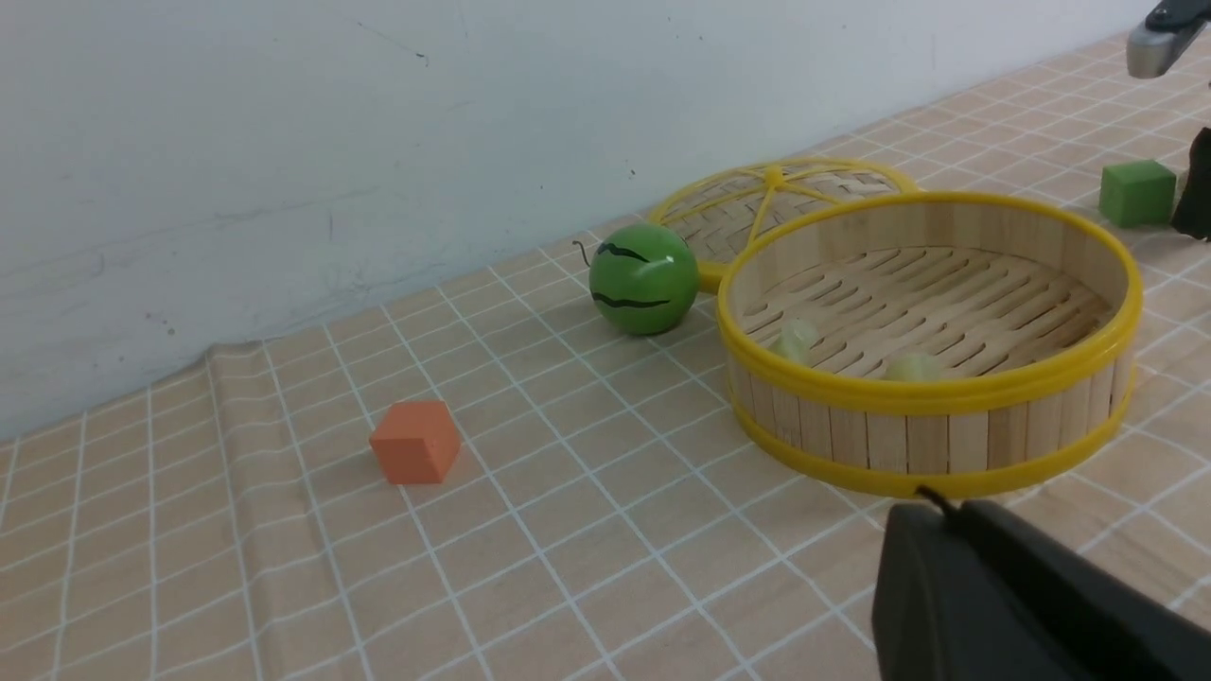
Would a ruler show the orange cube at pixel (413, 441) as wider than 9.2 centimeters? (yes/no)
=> no
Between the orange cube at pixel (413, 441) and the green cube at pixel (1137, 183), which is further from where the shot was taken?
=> The farther one is the green cube.
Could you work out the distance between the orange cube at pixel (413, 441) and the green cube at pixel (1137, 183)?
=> I'd say 50.7 centimeters.
